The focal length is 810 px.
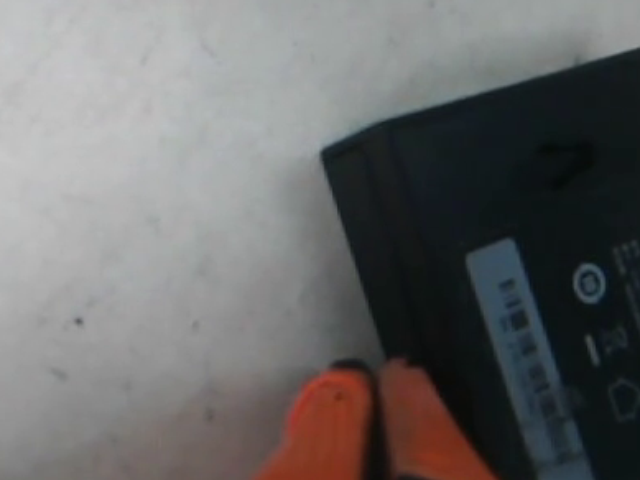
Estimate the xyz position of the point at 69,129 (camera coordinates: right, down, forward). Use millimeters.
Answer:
(-35, -16, 116)

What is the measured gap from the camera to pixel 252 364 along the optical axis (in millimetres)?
122

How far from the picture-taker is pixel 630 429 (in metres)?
0.115

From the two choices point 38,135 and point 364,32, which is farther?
point 364,32

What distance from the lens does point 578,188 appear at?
0.116 m

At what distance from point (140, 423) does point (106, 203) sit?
0.102ft

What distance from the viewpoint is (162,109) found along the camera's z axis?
120 millimetres

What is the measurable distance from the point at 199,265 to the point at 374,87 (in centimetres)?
4.2

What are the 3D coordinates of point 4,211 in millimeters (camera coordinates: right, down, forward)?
(-42, -4, 111)

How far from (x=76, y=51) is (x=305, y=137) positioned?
36 millimetres

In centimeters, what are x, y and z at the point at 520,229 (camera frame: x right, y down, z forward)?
(2.8, -0.1, 11.2)

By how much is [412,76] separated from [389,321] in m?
0.044

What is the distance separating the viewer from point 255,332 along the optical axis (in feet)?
0.402

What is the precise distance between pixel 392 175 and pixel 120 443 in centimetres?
5.2

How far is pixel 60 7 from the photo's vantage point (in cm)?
11.6

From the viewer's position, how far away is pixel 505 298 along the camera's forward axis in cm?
11.0

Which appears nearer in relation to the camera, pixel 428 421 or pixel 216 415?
pixel 428 421

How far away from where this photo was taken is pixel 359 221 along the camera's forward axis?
0.121 metres

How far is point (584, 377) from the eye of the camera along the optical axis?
11.3 cm

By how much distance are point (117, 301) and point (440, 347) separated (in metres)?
0.045
